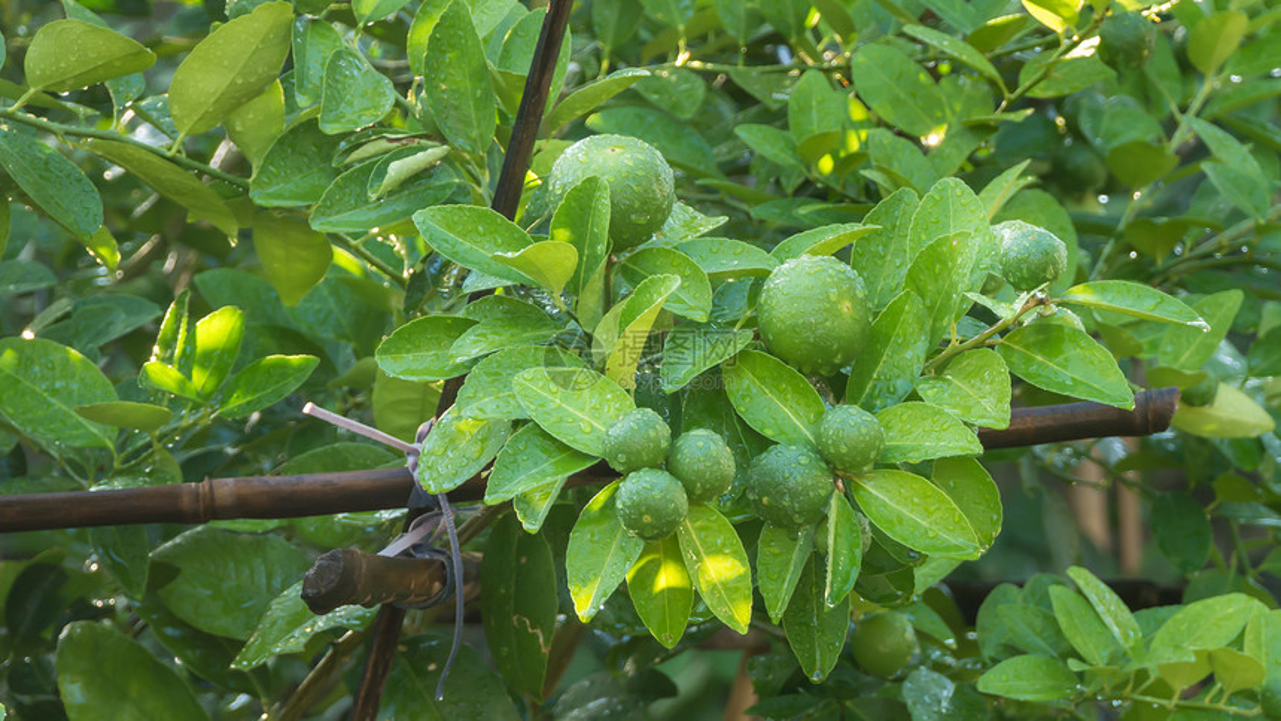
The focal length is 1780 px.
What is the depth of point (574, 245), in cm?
55.8
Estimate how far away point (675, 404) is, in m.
0.59
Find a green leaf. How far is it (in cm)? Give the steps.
Position in the image: (519, 604)
Edge pixels: (513, 514), (525, 693)
Size in the image = sqrt((525 - 513)**2 + (693 - 514)**2) = 179 px
True size ~ 7.1 cm
Distance = focal length * true size / size in the image = 1780 * 7.1 / 179 = 70.6 cm
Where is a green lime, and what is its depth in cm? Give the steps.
Position in the image: (624, 180)
Edge pixels: (565, 149), (671, 213)
Size in the image = sqrt((671 - 565)**2 + (213 - 149)**2) = 124 px
True size ~ 4.0 cm
Distance = focal length * true size / size in the image = 1780 * 4.0 / 124 = 57.4 cm
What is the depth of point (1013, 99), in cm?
80.3
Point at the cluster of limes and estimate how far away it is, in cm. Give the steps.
Position in the image: (659, 483)
Edge pixels: (609, 465), (733, 477)
Size in the image = sqrt((733 - 609)**2 + (477 - 465)**2) = 125 px
True size ~ 3.6 cm
Distance = focal length * true size / size in the image = 1780 * 3.6 / 125 = 51.3 cm
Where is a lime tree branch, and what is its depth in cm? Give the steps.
Position in the image: (983, 335)
Edge pixels: (924, 371), (1044, 298)
Size in the image = sqrt((1044 - 924)**2 + (371 - 298)**2) = 140 px
True size ~ 4.6 cm
Distance = focal length * true size / size in the image = 1780 * 4.6 / 140 = 58.5 cm
